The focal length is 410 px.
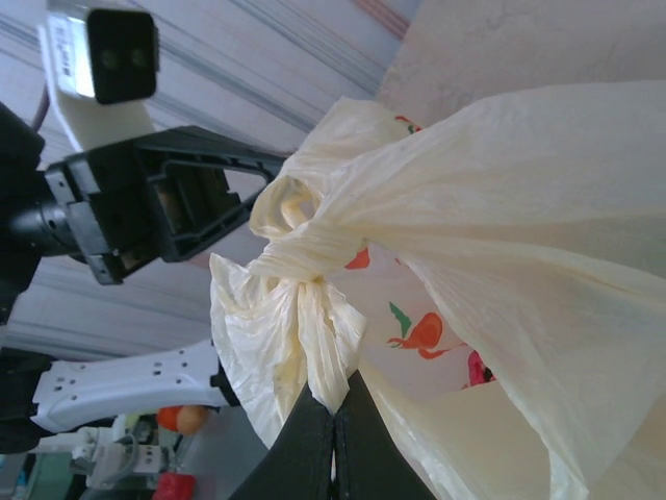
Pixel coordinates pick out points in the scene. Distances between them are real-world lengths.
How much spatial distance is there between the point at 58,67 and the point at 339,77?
1.934ft

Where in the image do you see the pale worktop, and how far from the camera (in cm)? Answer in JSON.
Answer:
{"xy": [542, 43], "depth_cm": 41.7}

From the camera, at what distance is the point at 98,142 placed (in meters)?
0.205

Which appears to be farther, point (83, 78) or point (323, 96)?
point (323, 96)

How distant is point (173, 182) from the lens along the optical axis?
0.206 m

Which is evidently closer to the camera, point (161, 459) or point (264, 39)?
point (264, 39)

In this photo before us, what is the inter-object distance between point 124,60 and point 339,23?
0.579 meters

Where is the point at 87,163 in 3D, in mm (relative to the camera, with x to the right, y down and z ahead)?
(-110, -38, 184)

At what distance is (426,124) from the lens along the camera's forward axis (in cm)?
53.3

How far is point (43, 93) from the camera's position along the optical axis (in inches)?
21.84

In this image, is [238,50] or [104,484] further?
[104,484]

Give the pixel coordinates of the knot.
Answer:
(297, 259)

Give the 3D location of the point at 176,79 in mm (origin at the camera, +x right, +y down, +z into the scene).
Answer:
(-235, -255, 621)

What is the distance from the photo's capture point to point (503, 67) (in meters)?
0.452

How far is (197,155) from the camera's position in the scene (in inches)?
7.68

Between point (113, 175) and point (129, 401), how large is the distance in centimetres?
31.8

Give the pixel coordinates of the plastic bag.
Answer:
(520, 188)

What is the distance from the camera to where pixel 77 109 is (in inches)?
7.75

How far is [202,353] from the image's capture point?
446mm

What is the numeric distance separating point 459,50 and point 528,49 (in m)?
0.115
